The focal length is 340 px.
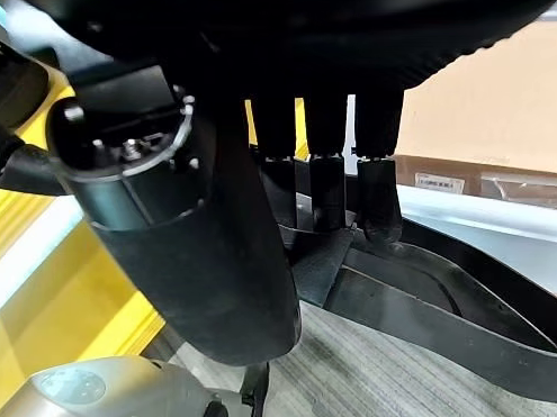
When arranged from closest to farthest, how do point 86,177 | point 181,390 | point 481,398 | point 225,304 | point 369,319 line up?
point 86,177 < point 225,304 < point 369,319 < point 181,390 < point 481,398

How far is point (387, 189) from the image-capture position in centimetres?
12.7

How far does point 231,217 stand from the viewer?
2.69 inches

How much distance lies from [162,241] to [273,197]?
7.0 centimetres

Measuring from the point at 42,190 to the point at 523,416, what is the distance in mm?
793

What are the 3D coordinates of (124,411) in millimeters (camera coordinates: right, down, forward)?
(-155, 204, 342)

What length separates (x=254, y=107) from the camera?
0.376ft

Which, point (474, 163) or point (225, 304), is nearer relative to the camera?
point (225, 304)

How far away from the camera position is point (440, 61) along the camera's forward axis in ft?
0.218

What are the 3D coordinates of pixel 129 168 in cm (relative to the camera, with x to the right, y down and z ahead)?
(-2.4, -0.7, 5.6)

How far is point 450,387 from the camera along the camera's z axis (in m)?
0.652

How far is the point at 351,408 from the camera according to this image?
2.315 ft

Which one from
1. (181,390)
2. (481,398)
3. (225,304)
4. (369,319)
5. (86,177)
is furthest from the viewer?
(481,398)

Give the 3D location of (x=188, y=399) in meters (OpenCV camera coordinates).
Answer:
(-0.118, 0.250, 0.442)

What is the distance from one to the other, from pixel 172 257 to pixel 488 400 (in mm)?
775

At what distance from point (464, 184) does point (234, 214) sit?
1.664ft

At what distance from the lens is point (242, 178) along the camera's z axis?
7.1cm

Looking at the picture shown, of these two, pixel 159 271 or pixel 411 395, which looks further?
pixel 411 395

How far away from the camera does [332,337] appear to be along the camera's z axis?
31.55 inches

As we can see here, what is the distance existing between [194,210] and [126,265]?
2.2cm

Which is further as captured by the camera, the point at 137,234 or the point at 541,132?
the point at 541,132

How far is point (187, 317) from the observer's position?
0.081 meters
